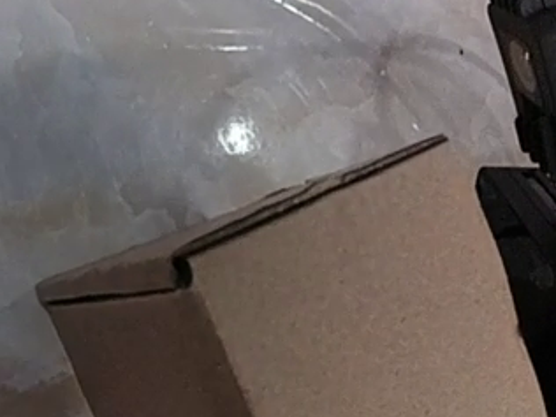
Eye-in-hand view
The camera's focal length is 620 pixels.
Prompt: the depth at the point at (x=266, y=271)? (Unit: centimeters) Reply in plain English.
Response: Seen from the camera, the point at (x=266, y=271) lies at a depth of 8.8 cm.

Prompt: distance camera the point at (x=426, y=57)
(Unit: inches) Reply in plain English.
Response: From the lens, the point at (x=426, y=57) is about 10.7 in away.

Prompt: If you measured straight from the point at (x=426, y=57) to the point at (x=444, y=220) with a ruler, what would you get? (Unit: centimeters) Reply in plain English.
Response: Measured point to point, the point at (x=426, y=57) and the point at (x=444, y=220) are 18.3 cm apart.

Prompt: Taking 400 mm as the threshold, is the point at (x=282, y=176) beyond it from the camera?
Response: no

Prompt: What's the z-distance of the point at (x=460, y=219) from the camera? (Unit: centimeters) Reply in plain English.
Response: In camera coordinates, the point at (x=460, y=219) has a depth of 10.9 cm.

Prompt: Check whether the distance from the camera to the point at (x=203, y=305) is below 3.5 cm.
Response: no

